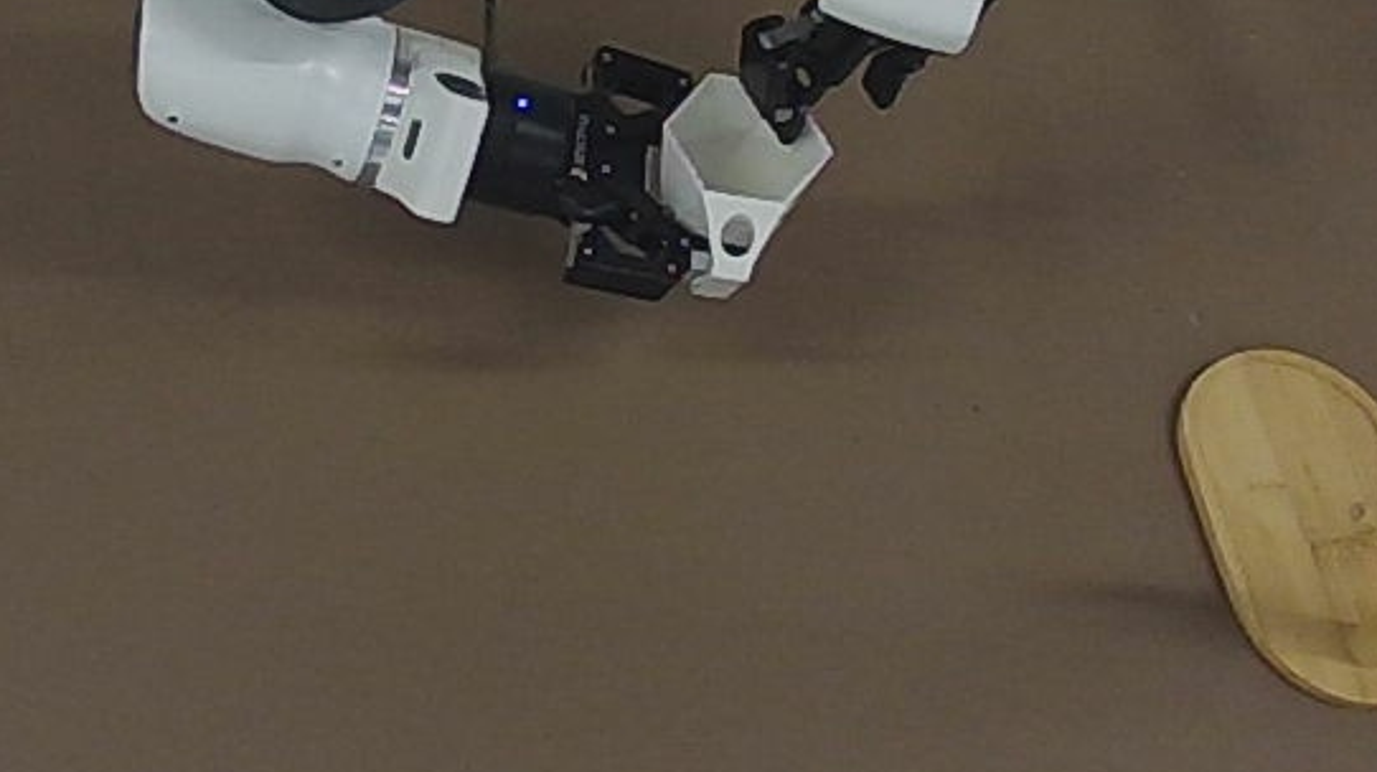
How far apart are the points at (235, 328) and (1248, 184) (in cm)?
69.2
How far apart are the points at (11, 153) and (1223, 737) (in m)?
0.828
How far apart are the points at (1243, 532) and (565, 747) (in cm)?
41.6
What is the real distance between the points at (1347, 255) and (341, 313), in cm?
66.9
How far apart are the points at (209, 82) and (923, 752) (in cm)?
52.5
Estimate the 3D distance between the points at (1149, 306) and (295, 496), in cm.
55.9
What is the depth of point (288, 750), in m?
0.842
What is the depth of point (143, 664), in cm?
86.7
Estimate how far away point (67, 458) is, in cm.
94.2
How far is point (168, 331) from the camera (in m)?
0.992
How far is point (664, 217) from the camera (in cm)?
84.4
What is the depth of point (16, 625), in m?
0.879
